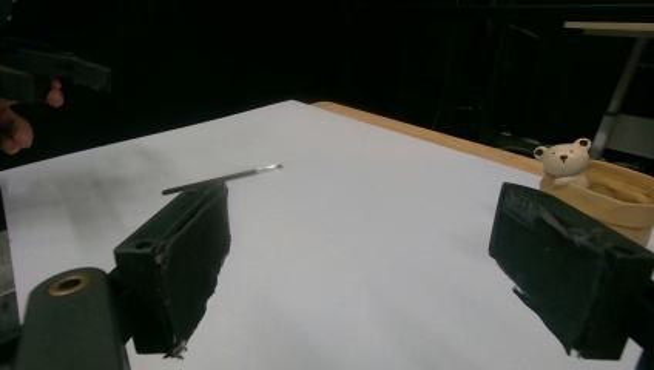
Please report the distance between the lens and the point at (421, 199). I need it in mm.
That's 375 millimetres.
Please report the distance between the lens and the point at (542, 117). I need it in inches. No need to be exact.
I'd say 78 inches.
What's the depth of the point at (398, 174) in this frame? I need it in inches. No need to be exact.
The point at (398, 174) sits about 17 inches away.
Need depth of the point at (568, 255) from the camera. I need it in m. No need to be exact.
Around 0.06 metres.
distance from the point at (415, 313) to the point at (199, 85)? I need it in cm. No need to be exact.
Approximately 114 centimetres.
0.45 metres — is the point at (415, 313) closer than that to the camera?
yes
